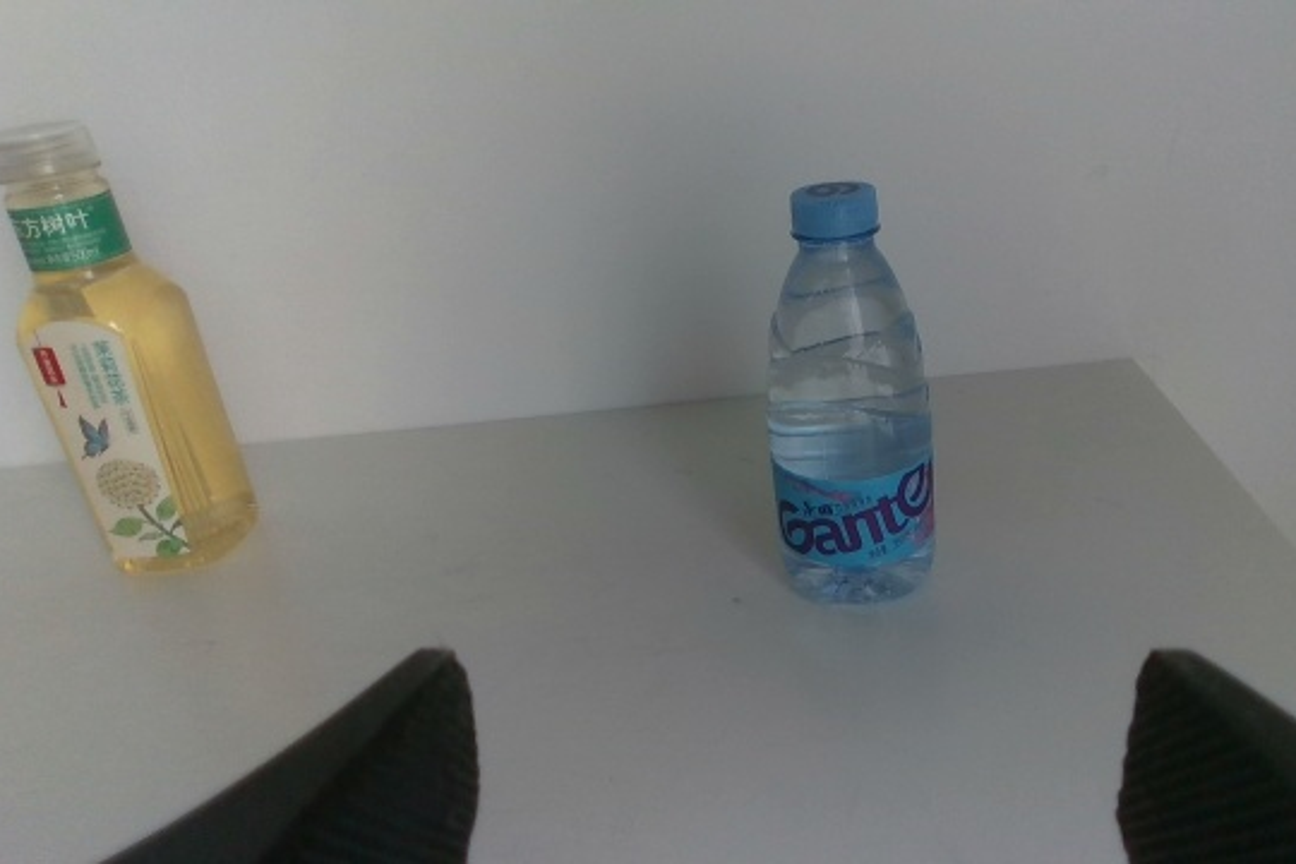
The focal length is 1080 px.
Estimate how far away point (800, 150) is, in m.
0.581
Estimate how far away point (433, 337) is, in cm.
62.9
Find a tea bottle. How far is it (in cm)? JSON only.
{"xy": [123, 361], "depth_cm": 47.9}
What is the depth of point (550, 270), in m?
0.611
